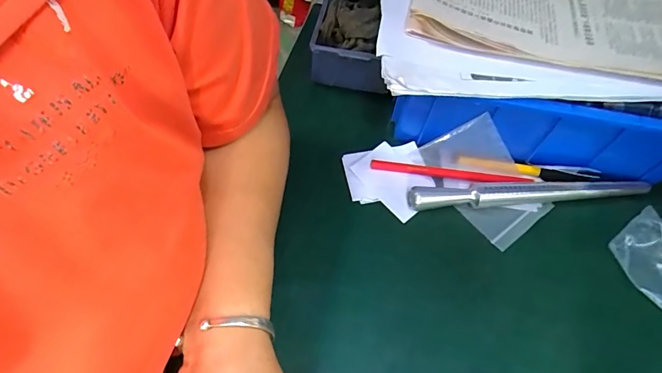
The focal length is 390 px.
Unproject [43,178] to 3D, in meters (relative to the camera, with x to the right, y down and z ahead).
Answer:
(-0.100, -0.003, 0.132)

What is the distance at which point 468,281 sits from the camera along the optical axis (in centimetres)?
33.4

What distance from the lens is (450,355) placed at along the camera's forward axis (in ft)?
0.97

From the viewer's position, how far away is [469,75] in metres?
0.34

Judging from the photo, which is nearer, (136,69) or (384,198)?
(136,69)

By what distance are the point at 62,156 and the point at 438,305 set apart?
0.919 ft

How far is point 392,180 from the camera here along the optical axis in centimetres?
37.8

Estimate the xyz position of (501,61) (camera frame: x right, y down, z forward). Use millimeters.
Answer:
(150, -111, 347)

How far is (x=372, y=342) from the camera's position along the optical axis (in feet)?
0.98

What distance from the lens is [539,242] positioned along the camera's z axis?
1.180 ft

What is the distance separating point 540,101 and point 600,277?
164mm

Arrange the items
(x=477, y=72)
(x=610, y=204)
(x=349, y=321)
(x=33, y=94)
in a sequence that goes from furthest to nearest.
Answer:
(x=610, y=204), (x=477, y=72), (x=349, y=321), (x=33, y=94)

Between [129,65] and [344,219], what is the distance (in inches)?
9.62

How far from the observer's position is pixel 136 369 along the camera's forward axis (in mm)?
194

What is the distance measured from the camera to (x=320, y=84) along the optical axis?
45.6cm

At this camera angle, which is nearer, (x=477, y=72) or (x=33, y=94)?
(x=33, y=94)

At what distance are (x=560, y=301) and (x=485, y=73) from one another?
20.3 cm

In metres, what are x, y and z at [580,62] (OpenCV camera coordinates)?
(0.215, -0.107, 0.341)

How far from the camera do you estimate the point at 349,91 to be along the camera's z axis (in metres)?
0.45

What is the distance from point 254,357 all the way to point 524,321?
0.23 m

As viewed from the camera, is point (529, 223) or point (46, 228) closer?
point (46, 228)

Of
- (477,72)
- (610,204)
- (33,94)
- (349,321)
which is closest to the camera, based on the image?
(33,94)

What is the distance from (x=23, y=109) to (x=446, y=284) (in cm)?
30.5
